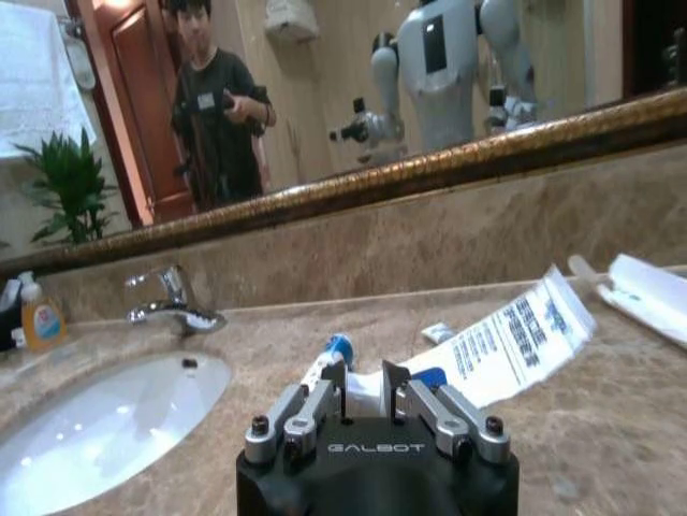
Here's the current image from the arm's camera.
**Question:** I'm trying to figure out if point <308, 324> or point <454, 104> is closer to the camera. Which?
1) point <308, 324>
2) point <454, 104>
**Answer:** 1) point <308, 324>

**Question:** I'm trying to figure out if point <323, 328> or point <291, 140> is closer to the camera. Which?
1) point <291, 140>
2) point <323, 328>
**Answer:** 2) point <323, 328>

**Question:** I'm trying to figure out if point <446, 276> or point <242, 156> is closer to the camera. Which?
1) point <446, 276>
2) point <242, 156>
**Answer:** 1) point <446, 276>

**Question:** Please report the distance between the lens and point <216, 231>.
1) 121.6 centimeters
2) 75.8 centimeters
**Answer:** 2) 75.8 centimeters

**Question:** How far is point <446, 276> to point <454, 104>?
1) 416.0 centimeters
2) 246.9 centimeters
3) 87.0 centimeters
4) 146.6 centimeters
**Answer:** 3) 87.0 centimeters

